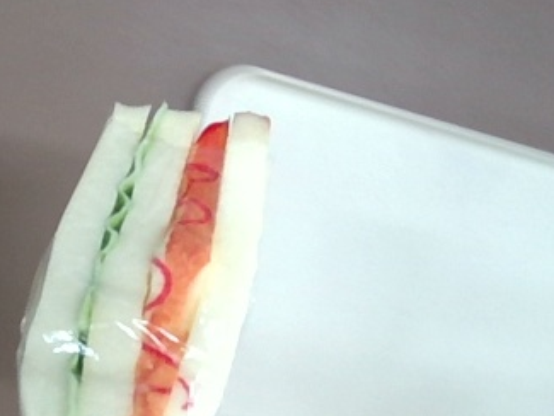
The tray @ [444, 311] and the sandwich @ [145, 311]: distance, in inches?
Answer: 16.1 in
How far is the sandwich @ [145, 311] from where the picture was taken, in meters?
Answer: 0.143 m
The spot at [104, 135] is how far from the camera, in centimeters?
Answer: 17.4 cm
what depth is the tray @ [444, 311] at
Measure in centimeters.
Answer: 51.9 cm
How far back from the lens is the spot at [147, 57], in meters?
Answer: 0.430 m
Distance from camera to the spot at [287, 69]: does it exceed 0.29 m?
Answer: Yep
